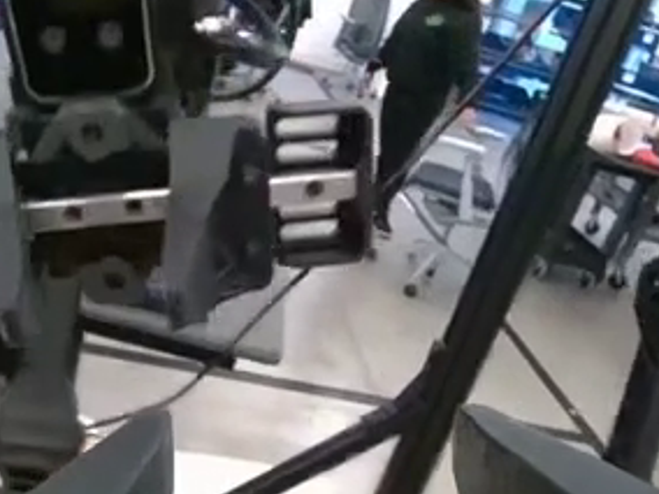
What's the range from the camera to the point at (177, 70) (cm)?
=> about 24.7 cm
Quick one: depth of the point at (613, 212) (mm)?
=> about 4867 mm
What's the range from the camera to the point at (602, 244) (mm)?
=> about 4827 mm
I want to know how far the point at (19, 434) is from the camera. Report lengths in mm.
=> about 640 mm
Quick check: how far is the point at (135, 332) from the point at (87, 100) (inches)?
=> about 31.0 in
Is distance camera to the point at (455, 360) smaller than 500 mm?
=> no
